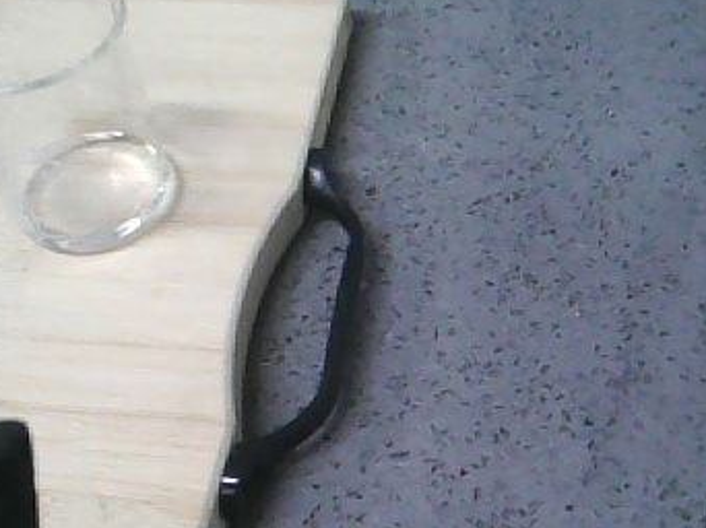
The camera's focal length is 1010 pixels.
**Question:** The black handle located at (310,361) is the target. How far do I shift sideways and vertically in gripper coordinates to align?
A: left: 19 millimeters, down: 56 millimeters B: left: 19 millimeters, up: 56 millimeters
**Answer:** A: left: 19 millimeters, down: 56 millimeters

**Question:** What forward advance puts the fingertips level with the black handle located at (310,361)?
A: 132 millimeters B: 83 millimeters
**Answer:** A: 132 millimeters

